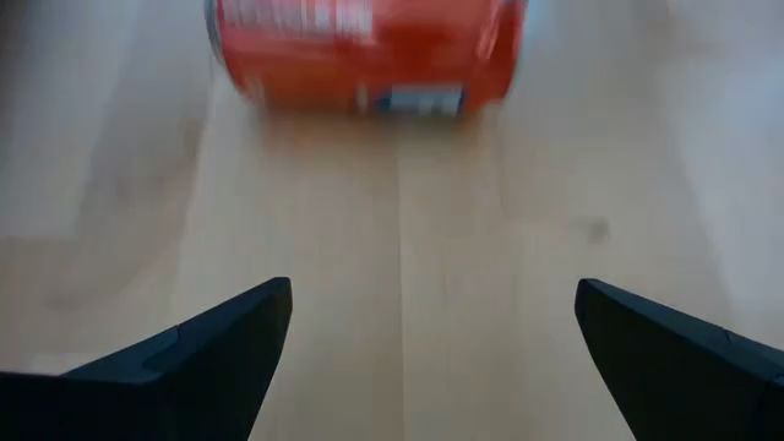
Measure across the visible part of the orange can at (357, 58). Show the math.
True span ~ 12.1 cm
Edges: (218, 58), (516, 58)
Apparent span = 516 - 218 = 298 px
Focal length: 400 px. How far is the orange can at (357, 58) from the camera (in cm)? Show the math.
Distance = focal length * true span / apparent span = 400 * 12.1 / 298 = 16.2 cm
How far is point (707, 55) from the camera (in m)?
0.222
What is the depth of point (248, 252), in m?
0.169
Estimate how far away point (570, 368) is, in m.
0.157
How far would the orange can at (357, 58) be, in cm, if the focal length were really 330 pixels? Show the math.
Distance = focal length * true span / apparent span = 330 * 12.1 / 298 = 13.4 cm
